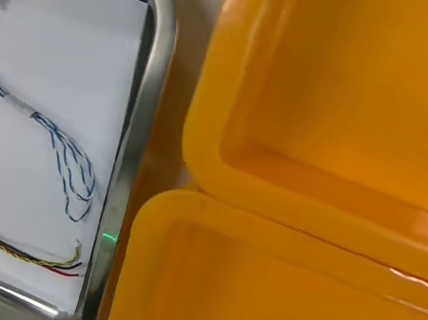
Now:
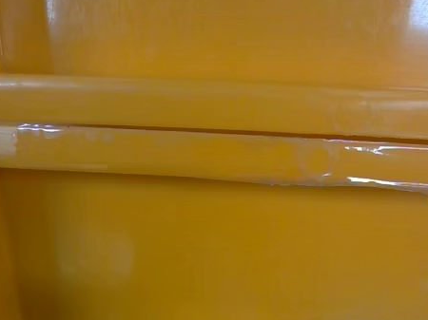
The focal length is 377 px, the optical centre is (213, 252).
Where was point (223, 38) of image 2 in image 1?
out of view
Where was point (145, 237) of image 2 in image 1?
[295, 296]
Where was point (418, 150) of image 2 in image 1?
out of view
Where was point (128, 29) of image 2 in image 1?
[359, 143]
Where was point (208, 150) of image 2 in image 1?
[423, 295]
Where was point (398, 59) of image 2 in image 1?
out of view
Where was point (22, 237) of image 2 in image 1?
[193, 261]
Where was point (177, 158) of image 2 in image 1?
[397, 291]
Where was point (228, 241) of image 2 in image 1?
out of view
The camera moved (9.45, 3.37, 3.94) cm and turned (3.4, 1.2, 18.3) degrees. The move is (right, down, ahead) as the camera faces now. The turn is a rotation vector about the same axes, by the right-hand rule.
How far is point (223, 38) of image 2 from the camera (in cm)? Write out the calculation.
Same point in image 1: out of view, so can't triangulate
Depth by eye ≈ 17.2 cm
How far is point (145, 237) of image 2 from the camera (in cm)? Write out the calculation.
Same point in image 1: (295, 296)
Lens distortion: small
Corrected for the turn = (295, 296) rotated by (-3.4, -1.2, -18.3) degrees = (301, 291)
Disparity in x = 301 − 145 = 156 px
Pixels from centre = 301 − 213 = 88 px
Depth = (focal length × move right − pixels from centre × move ahead) ÷ disparity = (377 × 9.45 − 88 × 3.94) ÷ 156 = (3562.65 − 346.72) ÷ 156 = 3215.93 ÷ 156 = 20.6 cm
